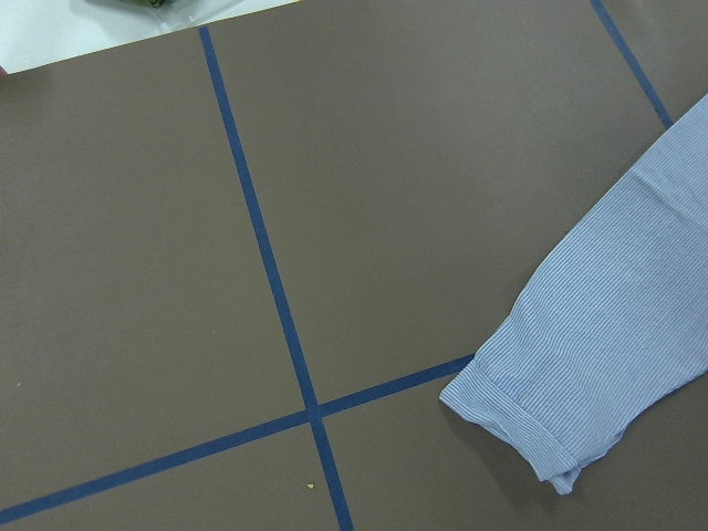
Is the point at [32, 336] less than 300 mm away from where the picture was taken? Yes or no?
No.

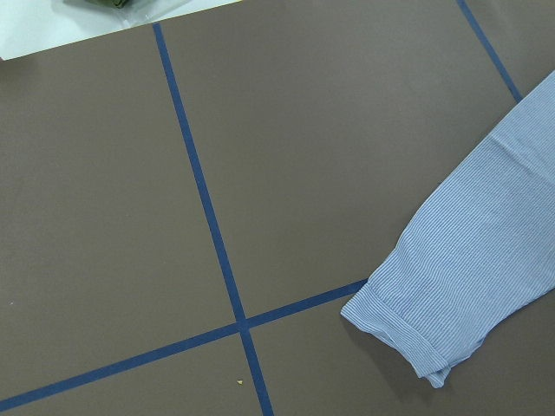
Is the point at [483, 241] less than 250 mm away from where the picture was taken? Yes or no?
No.

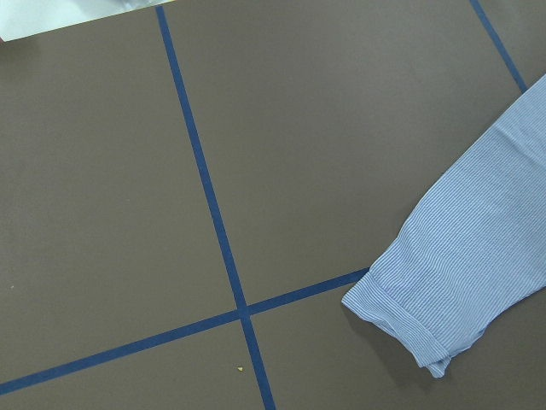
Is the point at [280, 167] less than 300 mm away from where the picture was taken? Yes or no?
No.

